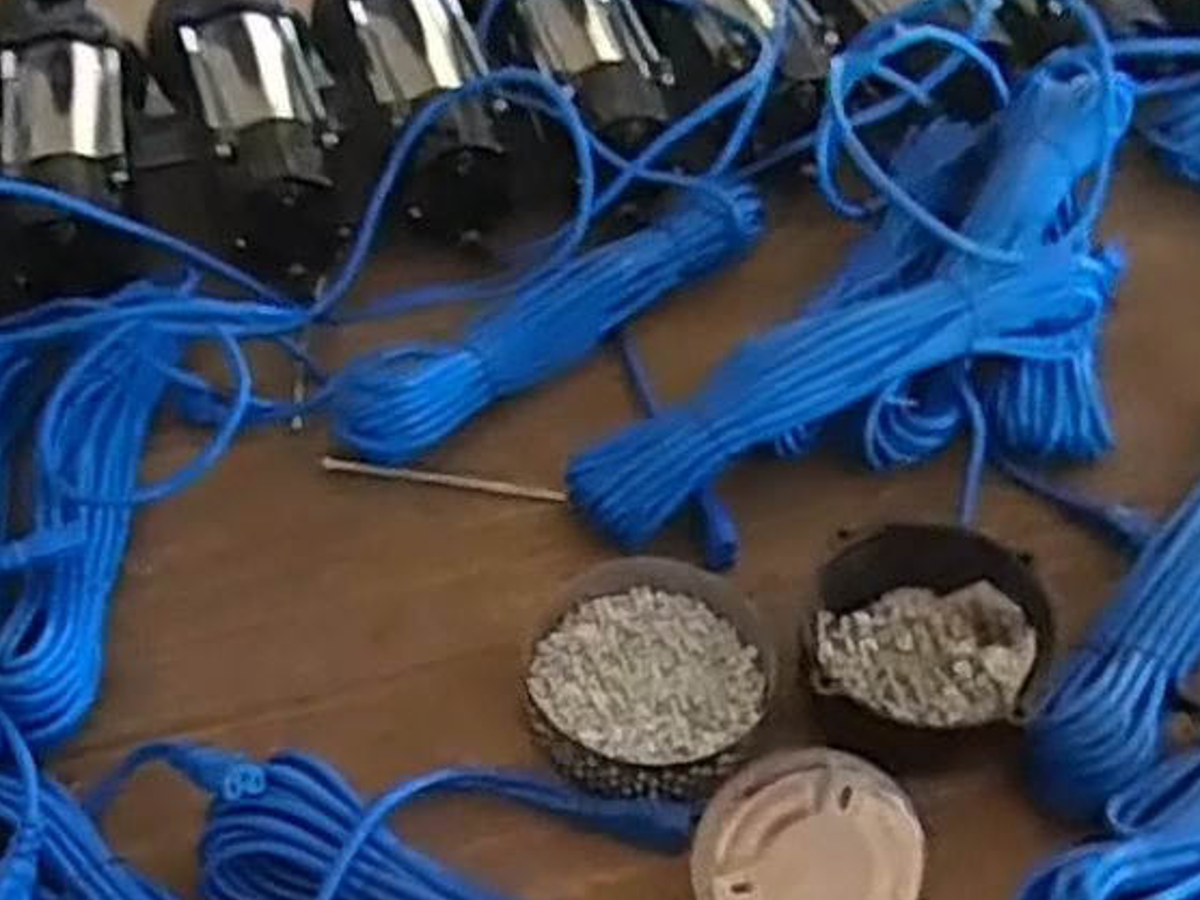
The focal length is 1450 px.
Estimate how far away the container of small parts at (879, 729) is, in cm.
77.3
